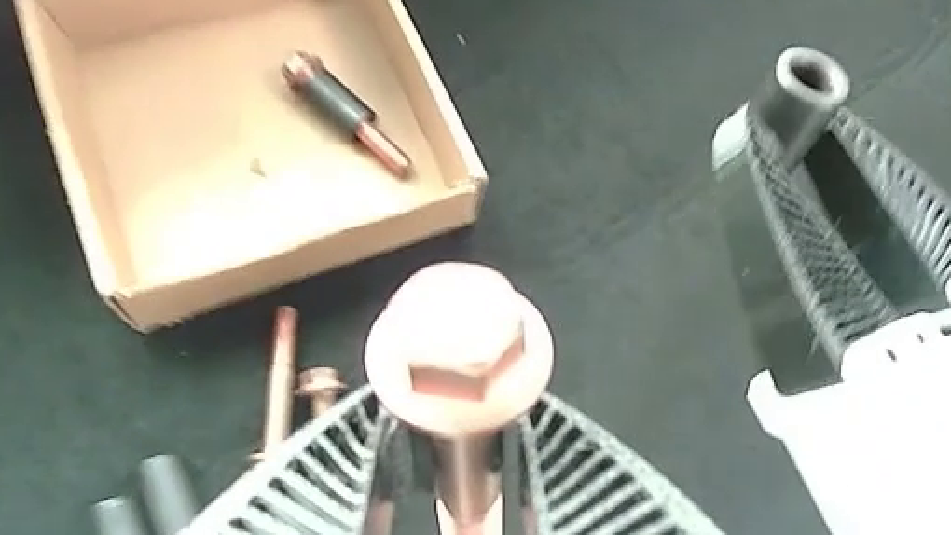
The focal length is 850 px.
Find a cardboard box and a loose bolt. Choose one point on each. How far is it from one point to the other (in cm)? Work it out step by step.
Cardboard box: pixel (66, 109), depth ~ 36.8 cm
Loose bolt: pixel (280, 388), depth ~ 35.7 cm
Difference across the image ~ 15.3 cm
Depth difference = 36.8 - 35.7 = 1.1 cm
Straight-line distance = sqrt(difference across the image**2 + depth difference**2) = sqrt(15.3**2 + 1.1**2) = 15.3 cm
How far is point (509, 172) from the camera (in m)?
0.421
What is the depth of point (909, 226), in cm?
20.8
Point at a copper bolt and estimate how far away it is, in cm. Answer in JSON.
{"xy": [457, 355], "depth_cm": 9.9}
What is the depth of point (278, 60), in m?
0.425
